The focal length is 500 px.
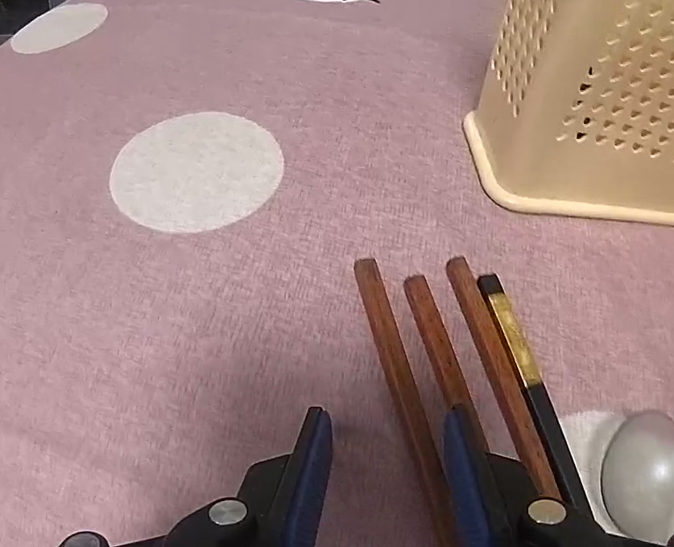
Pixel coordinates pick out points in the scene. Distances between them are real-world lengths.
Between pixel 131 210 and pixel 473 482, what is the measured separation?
0.489 ft

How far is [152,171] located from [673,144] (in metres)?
0.205

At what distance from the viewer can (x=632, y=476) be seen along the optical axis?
0.112 m

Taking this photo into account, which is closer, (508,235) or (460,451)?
(460,451)

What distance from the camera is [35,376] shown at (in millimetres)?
132

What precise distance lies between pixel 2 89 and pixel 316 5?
200mm

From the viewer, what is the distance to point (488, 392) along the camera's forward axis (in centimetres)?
14.1

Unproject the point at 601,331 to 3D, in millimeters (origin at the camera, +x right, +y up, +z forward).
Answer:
(93, -20, 156)

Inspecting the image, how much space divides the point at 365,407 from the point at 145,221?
102 millimetres

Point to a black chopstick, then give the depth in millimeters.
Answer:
(536, 399), 134 millimeters

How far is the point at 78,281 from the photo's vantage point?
15.3cm

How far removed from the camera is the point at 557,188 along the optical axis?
0.588 ft

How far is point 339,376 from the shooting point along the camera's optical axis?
141mm

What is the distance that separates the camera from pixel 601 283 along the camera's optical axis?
0.552ft

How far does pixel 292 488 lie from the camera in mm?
83

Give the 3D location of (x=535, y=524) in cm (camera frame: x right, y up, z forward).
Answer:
(3.2, -4.1, 6.8)

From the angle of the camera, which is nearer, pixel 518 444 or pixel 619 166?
pixel 518 444

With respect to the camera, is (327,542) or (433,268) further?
(433,268)
